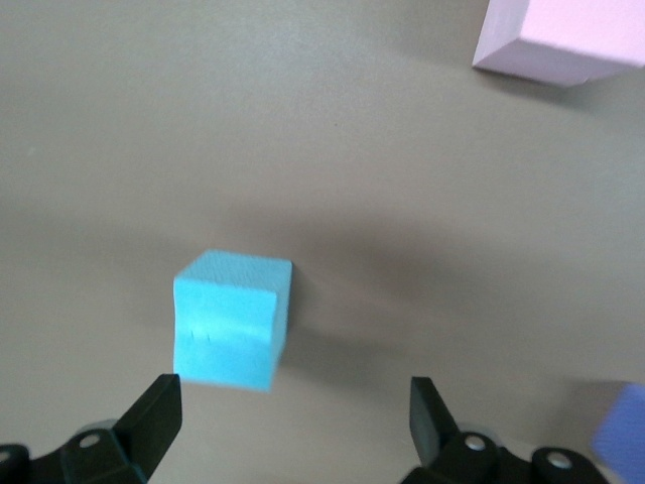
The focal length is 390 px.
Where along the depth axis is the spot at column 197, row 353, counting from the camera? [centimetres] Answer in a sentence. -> Measured from the camera, the spot at column 197, row 353 is 23.1 cm away.
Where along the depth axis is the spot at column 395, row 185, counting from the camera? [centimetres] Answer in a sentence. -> Measured from the camera, the spot at column 395, row 185 is 26.1 cm away.
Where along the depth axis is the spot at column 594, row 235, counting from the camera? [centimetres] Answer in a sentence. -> Measured from the camera, the spot at column 594, row 235 is 26.2 cm away.
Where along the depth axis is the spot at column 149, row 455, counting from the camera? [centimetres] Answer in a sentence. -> Measured from the camera, the spot at column 149, row 455 is 12.2 cm away.
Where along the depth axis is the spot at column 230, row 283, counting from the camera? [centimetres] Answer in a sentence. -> Measured from the camera, the spot at column 230, row 283 is 22.6 cm away.
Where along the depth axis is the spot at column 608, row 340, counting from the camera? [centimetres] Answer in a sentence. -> Measured from the camera, the spot at column 608, row 340 is 28.0 cm away.
